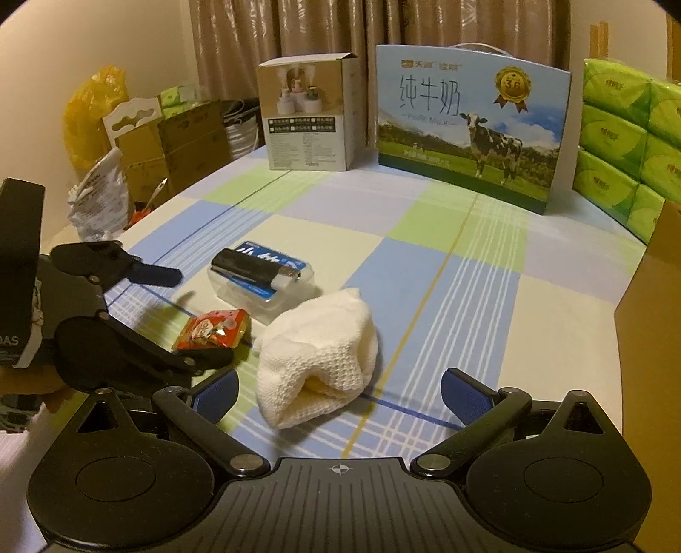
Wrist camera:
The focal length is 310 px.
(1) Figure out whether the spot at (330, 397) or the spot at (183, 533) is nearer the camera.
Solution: The spot at (183, 533).
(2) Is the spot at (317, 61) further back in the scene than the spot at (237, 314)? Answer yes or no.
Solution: Yes.
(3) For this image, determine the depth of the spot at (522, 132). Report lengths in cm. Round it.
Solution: Around 31 centimetres.
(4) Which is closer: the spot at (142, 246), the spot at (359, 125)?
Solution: The spot at (142, 246).
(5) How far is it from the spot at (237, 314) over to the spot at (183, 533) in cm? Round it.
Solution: Around 21 centimetres.
